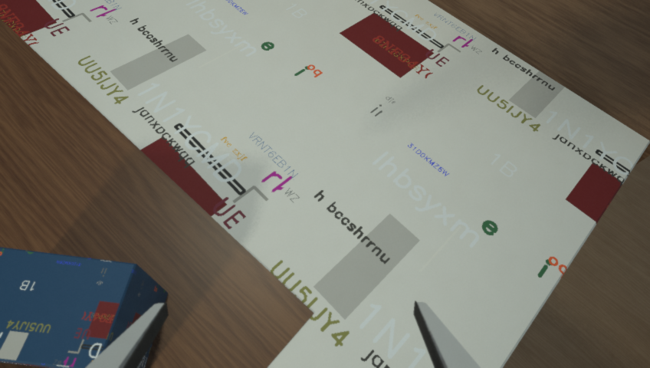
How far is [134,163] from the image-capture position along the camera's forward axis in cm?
30.3

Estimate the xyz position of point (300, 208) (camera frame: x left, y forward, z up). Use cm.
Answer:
(1.9, 29.8, -1.9)

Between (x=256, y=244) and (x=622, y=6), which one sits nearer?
(x=256, y=244)

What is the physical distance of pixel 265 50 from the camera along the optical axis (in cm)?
38.5

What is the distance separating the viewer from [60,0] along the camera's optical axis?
1.296 ft

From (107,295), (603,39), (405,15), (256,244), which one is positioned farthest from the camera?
(405,15)

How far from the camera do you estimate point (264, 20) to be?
41.0 centimetres

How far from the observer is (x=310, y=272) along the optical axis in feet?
0.892

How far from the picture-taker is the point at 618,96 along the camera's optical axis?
0.369 metres

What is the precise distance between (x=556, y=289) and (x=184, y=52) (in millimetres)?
1203

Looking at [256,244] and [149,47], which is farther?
[149,47]

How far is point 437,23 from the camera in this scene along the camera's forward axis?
0.436 m

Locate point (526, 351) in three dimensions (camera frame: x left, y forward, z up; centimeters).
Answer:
(-55.3, 101.3, -45.9)

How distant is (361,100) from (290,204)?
5.25 inches

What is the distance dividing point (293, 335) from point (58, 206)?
7.91 inches

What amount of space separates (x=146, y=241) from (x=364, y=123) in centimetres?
21.0

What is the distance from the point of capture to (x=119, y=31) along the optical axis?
37.9cm
